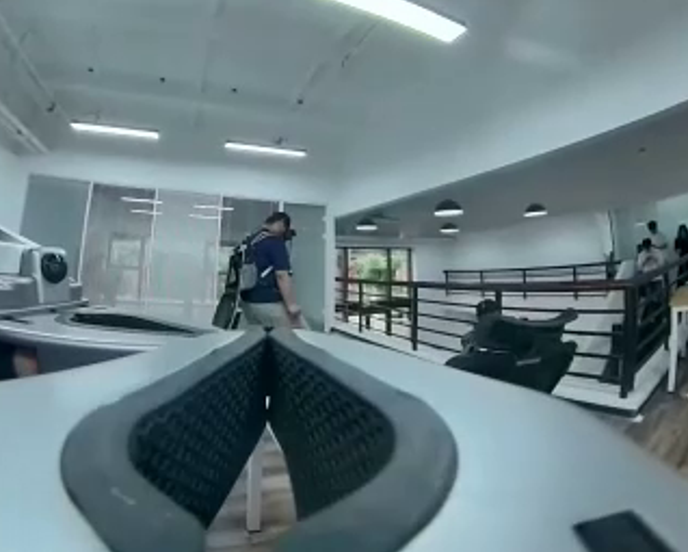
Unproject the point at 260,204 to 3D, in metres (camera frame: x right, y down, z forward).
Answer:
(-1.376, -1.154, 5.251)

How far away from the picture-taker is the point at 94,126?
2.972 metres

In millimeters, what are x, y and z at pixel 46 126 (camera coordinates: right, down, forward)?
(-4617, -2011, 3372)

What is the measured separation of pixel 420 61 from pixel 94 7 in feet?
12.457

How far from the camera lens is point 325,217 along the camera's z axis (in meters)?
5.825

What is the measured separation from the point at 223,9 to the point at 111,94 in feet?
8.429

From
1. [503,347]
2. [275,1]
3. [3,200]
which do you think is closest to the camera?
[503,347]

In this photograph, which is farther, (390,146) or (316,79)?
(390,146)

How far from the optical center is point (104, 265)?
13.724ft

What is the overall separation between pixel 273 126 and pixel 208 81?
156.1 cm

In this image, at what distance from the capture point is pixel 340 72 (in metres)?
3.550

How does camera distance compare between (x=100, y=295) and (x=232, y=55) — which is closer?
(x=232, y=55)

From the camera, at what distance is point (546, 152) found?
105.16 inches

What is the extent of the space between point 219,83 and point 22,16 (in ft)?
8.664

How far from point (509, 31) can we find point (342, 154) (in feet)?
11.722

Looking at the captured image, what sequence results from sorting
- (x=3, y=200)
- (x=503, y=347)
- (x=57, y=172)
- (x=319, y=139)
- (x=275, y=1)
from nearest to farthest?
(x=503, y=347), (x=275, y=1), (x=3, y=200), (x=57, y=172), (x=319, y=139)

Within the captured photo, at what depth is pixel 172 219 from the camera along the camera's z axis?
180.93 inches

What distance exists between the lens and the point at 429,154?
3976mm

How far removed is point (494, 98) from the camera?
3.023 m

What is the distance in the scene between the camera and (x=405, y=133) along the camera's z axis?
4.308m

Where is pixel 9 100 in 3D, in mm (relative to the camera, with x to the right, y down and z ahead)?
(-4226, -1899, 2356)

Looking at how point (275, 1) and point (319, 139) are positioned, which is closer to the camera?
point (275, 1)

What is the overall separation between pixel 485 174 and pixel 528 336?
2.816m
